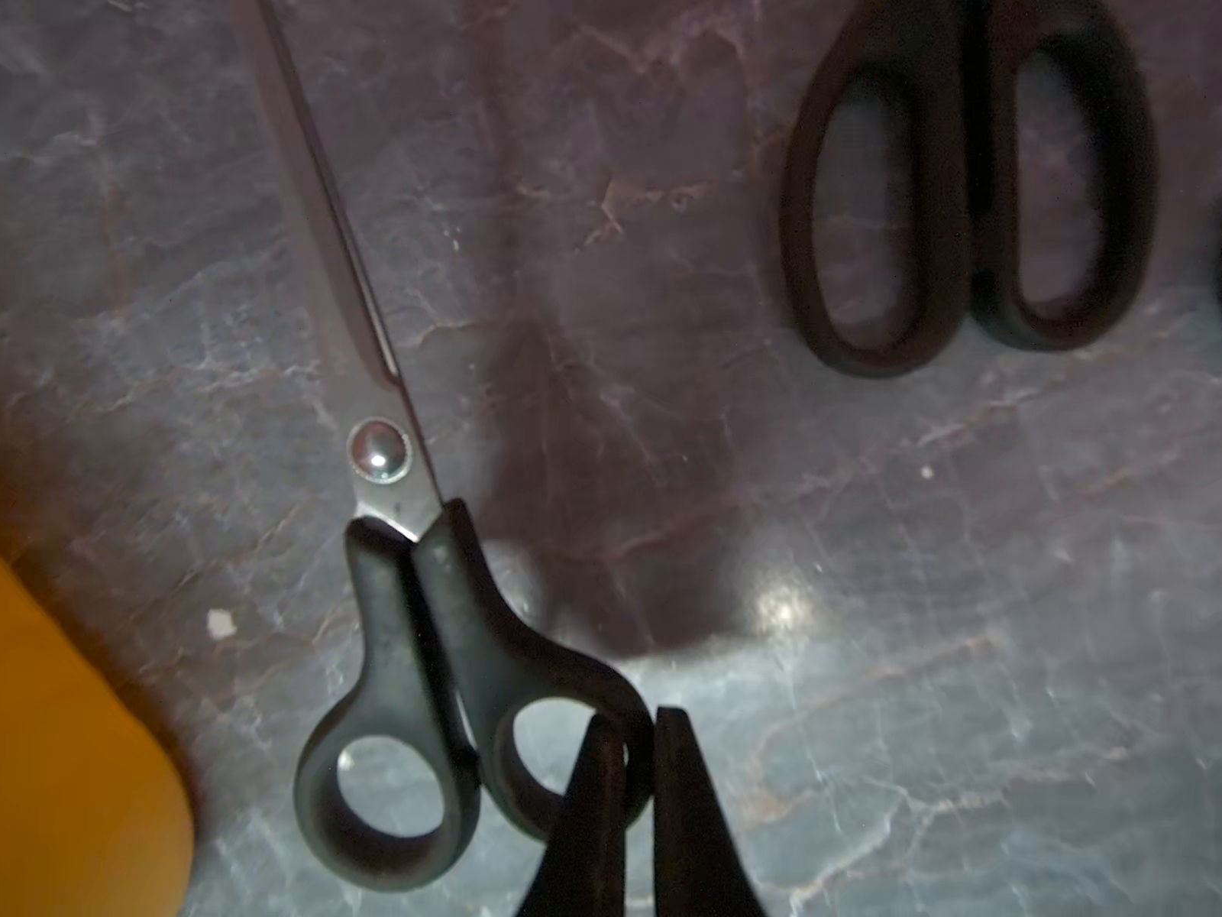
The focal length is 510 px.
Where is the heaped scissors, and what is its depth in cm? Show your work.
Pixel: (948, 52)
Opposite edges: (783, 187), (1156, 187)
Span in the image = 1156 - 783 = 373 px
Actual span ~ 7.1 cm
Distance = focal length * actual span / span in the image = 510 * 7.1 / 373 = 9.7 cm
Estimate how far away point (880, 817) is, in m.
0.128
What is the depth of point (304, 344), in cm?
11.4
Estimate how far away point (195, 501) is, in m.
0.121
